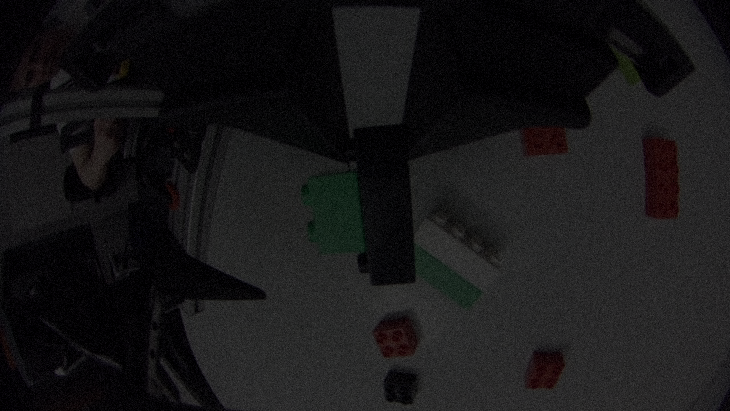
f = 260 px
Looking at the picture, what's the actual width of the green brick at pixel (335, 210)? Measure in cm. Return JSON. {"result_cm": 2.1}
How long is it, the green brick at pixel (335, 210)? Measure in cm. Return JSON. {"result_cm": 3.5}
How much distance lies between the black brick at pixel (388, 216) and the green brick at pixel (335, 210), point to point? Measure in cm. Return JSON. {"result_cm": 2.3}
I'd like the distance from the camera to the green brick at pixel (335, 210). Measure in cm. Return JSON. {"result_cm": 10.9}
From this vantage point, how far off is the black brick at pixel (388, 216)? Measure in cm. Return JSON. {"result_cm": 11.0}
